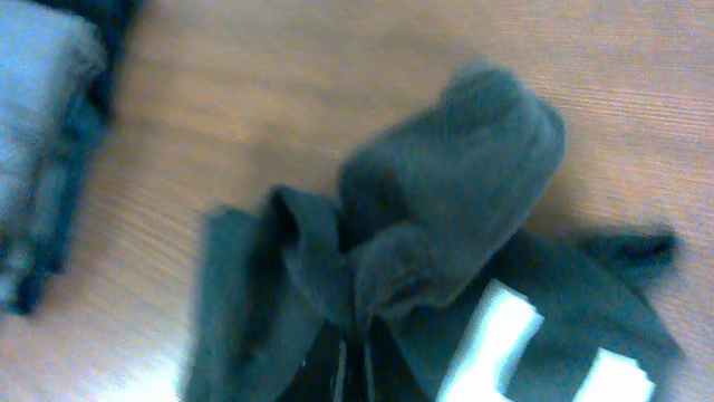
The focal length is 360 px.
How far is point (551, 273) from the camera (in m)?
0.156
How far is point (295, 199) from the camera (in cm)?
20.5
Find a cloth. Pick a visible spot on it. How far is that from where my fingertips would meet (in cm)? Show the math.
Where the fingertips would meet: pixel (353, 333), depth ~ 9.5 cm
Cloth: pixel (370, 256), depth ~ 16.9 cm
Ahead = object depth - fingertip depth = 16.9 - 9.5 = 7.4 cm
Right of the fingertips ~ 0.8 cm
Down from the fingertips ~ -0.9 cm
Total distance = sqrt(ahead**2 + right**2 + down**2) = sqrt(7.4**2 + 0.8**2 + (-0.9)**2) = 7.5 cm
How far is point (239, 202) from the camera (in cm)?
23.9
